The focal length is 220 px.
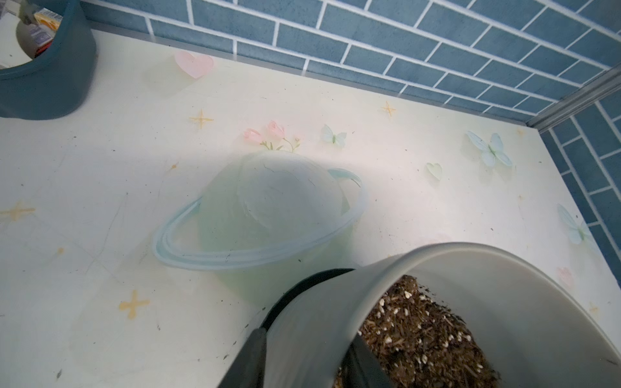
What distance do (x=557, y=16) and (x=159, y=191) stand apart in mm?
634

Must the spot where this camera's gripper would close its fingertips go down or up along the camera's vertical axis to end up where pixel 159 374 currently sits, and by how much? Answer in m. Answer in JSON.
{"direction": "down", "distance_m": 0.088}

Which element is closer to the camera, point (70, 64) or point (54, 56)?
point (54, 56)

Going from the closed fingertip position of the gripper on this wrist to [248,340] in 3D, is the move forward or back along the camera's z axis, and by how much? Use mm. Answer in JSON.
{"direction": "back", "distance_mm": 18}

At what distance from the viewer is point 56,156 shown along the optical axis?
0.229 metres

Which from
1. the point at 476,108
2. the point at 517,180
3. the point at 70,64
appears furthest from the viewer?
the point at 476,108

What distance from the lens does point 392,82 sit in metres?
0.434

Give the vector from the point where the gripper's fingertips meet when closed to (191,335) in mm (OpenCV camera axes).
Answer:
(-107, 64, 113)

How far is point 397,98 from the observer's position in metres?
0.427

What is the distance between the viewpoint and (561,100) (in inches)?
19.76

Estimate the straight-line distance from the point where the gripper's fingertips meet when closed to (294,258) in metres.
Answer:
0.166

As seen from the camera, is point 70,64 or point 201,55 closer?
point 70,64

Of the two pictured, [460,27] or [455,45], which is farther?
[455,45]

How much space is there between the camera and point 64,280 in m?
0.196

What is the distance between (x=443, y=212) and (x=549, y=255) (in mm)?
236

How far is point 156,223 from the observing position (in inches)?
9.17

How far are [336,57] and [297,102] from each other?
11.7 centimetres

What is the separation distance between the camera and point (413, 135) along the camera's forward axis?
15.90 inches

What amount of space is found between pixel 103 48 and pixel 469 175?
0.606 metres

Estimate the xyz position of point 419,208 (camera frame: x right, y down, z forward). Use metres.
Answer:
(0.185, 0.001, 0.344)

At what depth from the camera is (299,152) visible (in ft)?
1.039

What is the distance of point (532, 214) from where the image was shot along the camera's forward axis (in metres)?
0.424

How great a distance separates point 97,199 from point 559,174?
2.845ft

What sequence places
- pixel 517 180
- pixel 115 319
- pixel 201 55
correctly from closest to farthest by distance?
pixel 115 319 < pixel 201 55 < pixel 517 180

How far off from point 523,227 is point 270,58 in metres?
0.543

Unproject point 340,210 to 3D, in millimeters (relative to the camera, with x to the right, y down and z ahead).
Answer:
(50, 3, 302)

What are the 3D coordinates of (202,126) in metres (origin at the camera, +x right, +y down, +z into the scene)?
(-0.134, -0.101, 0.288)
